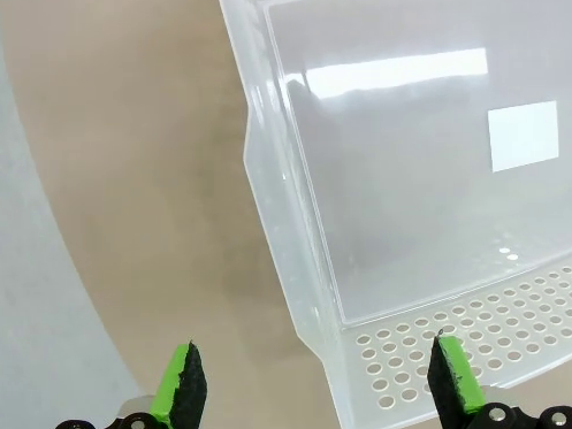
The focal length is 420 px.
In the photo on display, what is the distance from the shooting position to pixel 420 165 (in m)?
0.212

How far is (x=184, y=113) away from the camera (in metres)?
0.195

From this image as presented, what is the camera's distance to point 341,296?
23.5 centimetres

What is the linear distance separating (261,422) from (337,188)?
17.5cm

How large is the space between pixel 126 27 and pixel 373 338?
212 mm

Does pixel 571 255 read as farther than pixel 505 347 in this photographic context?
Yes

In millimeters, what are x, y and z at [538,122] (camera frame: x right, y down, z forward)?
(145, -56, 207)

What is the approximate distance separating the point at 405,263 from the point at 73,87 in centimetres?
20.4

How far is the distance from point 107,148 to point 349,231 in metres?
0.134

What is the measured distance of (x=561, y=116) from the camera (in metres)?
0.207

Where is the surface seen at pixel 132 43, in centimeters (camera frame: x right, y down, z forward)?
(-7.4, -8.3, 18.1)

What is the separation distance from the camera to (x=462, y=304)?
23.2cm

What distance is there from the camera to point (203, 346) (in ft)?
0.791

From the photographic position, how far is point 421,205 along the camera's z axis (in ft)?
0.720

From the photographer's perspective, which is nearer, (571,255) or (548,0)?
(548,0)

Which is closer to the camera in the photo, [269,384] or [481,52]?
[481,52]

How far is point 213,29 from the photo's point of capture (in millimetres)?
182

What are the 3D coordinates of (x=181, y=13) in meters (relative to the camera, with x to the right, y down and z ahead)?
(-0.050, -0.096, 0.178)

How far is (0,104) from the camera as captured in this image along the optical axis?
26.56 inches

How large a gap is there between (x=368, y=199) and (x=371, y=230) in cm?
1.8
